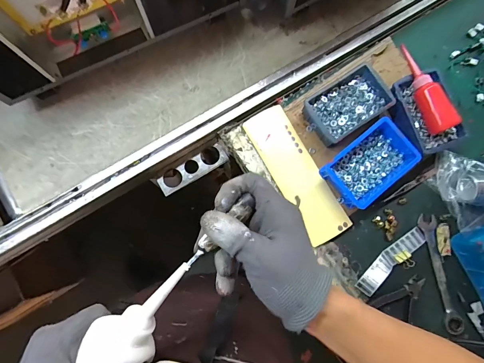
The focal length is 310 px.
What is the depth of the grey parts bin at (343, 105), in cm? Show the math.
Edges: (313, 129), (382, 81)
Actual size across the view ≈ 15.2 cm
Size in the image = √((382 − 313)² + (129 − 81)²) = 84 px
Distance = focal length × actual size ÷ size in the image = 310 × 15.2 ÷ 84 = 56.1 cm
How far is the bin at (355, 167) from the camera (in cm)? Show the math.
Edges: (337, 192), (403, 134)
Actual size across the view ≈ 15.6 cm
Size in the image = √((403 − 337)² + (192 − 134)²) = 88 px
Distance = focal length × actual size ÷ size in the image = 310 × 15.6 ÷ 88 = 55.0 cm
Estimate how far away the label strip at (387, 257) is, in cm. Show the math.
Edges: (360, 290), (420, 230)
Actual size across the view ≈ 15.0 cm
Size in the image = √((420 − 360)² + (290 − 230)²) = 85 px
Distance = focal length × actual size ÷ size in the image = 310 × 15.0 ÷ 85 = 54.7 cm
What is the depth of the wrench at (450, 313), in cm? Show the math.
Edges: (425, 215), (457, 335)
Actual size across the view ≈ 22.2 cm
Size in the image = √((457 − 425)² + (335 − 215)²) = 124 px
Distance = focal length × actual size ÷ size in the image = 310 × 22.2 ÷ 124 = 55.5 cm
